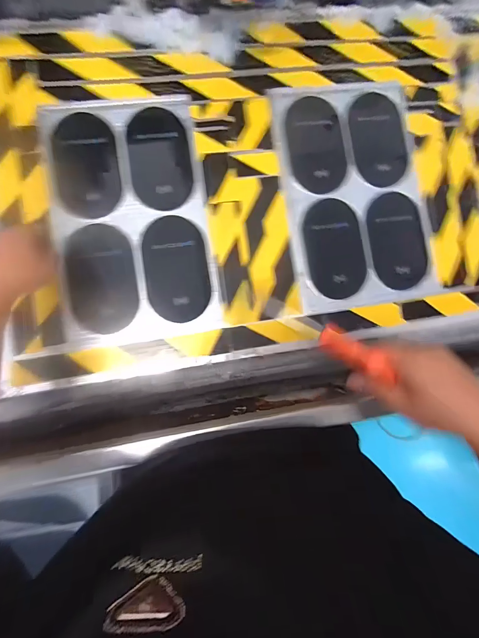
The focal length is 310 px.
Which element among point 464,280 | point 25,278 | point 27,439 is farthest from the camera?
point 464,280

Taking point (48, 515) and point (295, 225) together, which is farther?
point (295, 225)

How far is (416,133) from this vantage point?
574 millimetres

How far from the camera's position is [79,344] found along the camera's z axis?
1.534 ft

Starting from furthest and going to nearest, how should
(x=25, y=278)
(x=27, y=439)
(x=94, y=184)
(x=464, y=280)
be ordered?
(x=464, y=280), (x=94, y=184), (x=27, y=439), (x=25, y=278)

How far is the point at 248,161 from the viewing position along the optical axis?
536mm

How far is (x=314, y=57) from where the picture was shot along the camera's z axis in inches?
22.53

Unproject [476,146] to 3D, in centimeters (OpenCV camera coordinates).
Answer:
(44.6, -32.4, 58.9)

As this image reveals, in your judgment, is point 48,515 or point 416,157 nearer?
point 48,515

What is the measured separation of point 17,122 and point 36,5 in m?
0.492

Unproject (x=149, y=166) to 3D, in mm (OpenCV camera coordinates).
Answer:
(-150, -254, 522)

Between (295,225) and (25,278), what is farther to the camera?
(295,225)

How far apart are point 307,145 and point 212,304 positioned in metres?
0.323

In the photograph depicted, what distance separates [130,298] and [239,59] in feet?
1.476

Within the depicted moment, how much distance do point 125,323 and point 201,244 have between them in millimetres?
176

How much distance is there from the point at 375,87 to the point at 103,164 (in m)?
0.495

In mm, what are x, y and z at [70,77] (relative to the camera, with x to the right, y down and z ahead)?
(-279, -397, 516)

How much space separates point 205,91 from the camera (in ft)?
1.758

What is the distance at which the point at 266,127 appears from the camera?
1.782 ft

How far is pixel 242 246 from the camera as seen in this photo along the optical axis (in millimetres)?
528

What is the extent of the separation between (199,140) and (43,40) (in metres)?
0.292

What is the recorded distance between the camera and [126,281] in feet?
1.634

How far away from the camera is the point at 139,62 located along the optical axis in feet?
1.751
